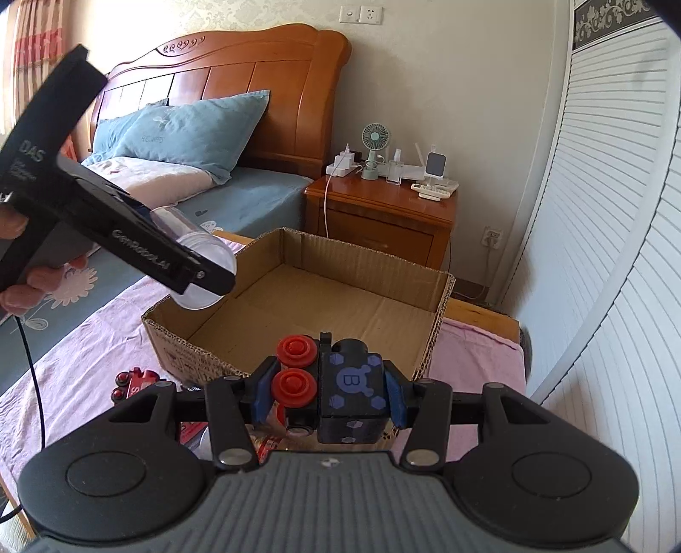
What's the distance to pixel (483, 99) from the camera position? 91.8 cm
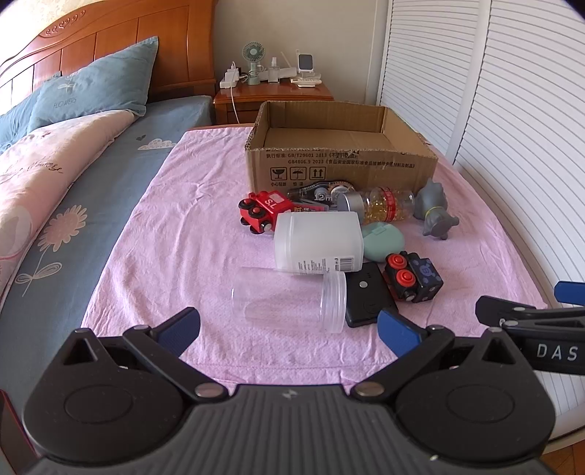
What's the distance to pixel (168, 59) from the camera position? 91.2 cm
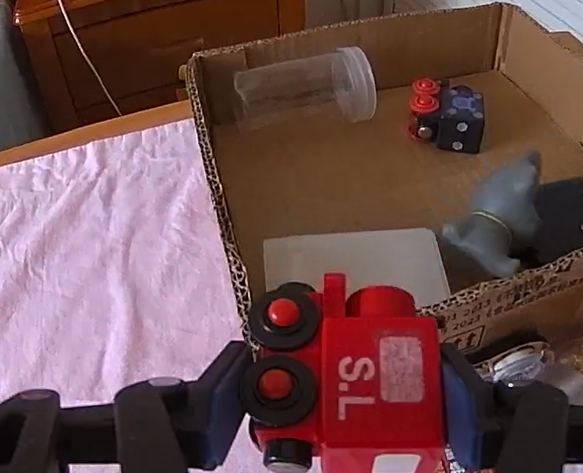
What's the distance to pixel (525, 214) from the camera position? 27.5 cm
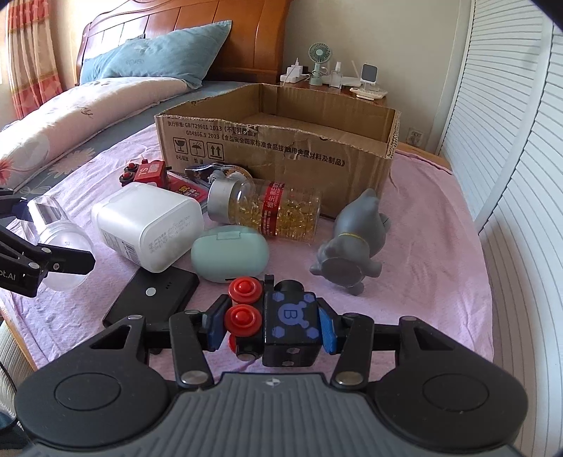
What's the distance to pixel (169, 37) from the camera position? 87.7 cm
